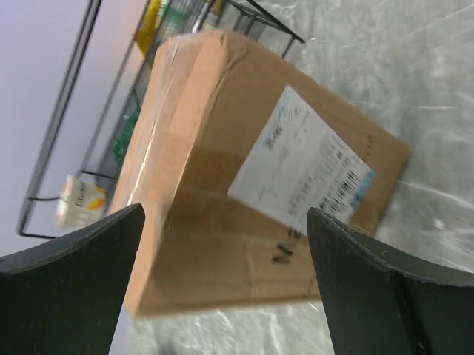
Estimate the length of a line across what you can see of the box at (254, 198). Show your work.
Real size ≈ 16.2 cm
Endpoints: (222, 307), (294, 68)
Size in the image = √((294 − 222)² + (307 − 68)²) = 250 px
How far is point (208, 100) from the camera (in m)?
0.148
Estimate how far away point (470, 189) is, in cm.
23.7
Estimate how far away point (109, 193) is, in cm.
53.8
